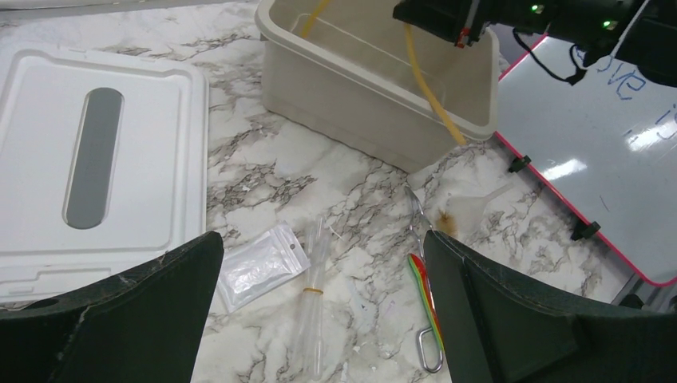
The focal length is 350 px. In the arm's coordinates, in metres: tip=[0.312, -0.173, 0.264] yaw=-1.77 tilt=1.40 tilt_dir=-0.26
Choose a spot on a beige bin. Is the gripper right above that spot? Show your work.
Beige bin: pixel (339, 81)
Spot straight below the gripper: (255, 327)
Error right in the image ~ 0.046 m
Error up in the image ~ 0.231 m
Image right, in the arm's axes = (cos(yaw), sin(yaw)) = (cos(-1.77), sin(-1.77)) = (-0.198, -0.980)
Image up, in the arm's axes = (-sin(yaw), cos(yaw)) = (0.980, -0.198)
Move = error right * image right + error up * image up = 0.046 * (-0.198, -0.980) + 0.231 * (0.980, -0.198) = (0.217, -0.091) m
Target = tip + move = (0.312, -0.173) + (0.217, -0.091) = (0.529, -0.264) m
Length of the move = sqrt(0.217**2 + (-0.091)**2) = 0.235 m
Lined up (within 0.02 m)? 0.235 >= 0.02, so no
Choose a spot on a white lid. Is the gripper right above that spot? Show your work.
White lid: pixel (104, 111)
Spot straight below the gripper: (255, 327)
Error right in the image ~ -0.193 m
Error up in the image ~ 0.214 m
Image right, in the arm's axes = (cos(yaw), sin(yaw)) = (cos(-1.77), sin(-1.77)) = (-0.198, -0.980)
Image up, in the arm's axes = (-sin(yaw), cos(yaw)) = (0.980, -0.198)
Move = error right * image right + error up * image up = -0.193 * (-0.198, -0.980) + 0.214 * (0.980, -0.198) = (0.248, 0.147) m
Target = tip + move = (0.312, -0.173) + (0.248, 0.147) = (0.560, -0.026) m
Length of the move = sqrt(0.248**2 + 0.147**2) = 0.288 m
Lined up (within 0.02 m)? 0.288 >= 0.02, so no
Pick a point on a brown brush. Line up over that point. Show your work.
Brown brush: pixel (445, 223)
Spot straight below the gripper: (255, 327)
Error right in the image ~ 0.238 m
Error up in the image ~ 0.144 m
Image right, in the arm's axes = (cos(yaw), sin(yaw)) = (cos(-1.77), sin(-1.77)) = (-0.198, -0.980)
Image up, in the arm's axes = (-sin(yaw), cos(yaw)) = (0.980, -0.198)
Move = error right * image right + error up * image up = 0.238 * (-0.198, -0.980) + 0.144 * (0.980, -0.198) = (0.094, -0.262) m
Target = tip + move = (0.312, -0.173) + (0.094, -0.262) = (0.406, -0.435) m
Length of the move = sqrt(0.094**2 + (-0.262)**2) = 0.278 m
Lined up before the move (within 0.02 m)? 0.278 >= 0.02, so no
